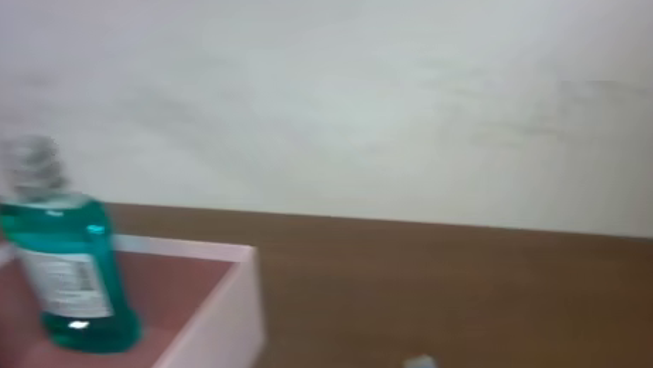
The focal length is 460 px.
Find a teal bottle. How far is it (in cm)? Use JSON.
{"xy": [54, 221], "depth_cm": 31.5}
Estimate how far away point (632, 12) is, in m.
0.496
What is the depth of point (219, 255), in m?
0.365
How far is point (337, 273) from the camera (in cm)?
51.1
